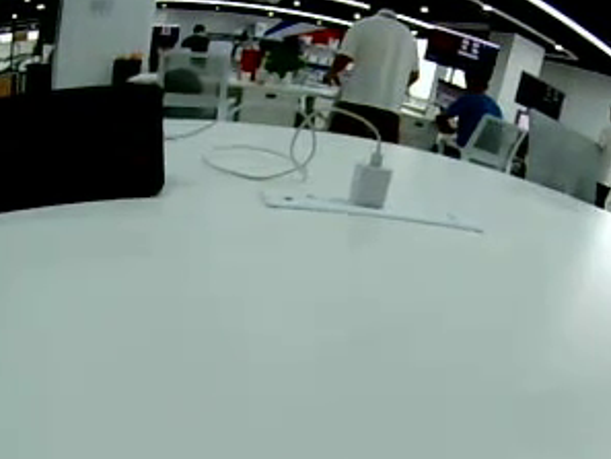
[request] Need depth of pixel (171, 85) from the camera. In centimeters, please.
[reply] 277.8 centimeters
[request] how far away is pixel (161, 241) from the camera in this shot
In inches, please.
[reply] 14.2 inches
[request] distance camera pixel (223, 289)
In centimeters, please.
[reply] 30.4 centimeters
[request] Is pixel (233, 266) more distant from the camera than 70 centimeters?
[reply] No
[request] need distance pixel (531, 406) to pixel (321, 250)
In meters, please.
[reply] 0.224 meters
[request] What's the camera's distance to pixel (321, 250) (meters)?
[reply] 0.396 meters
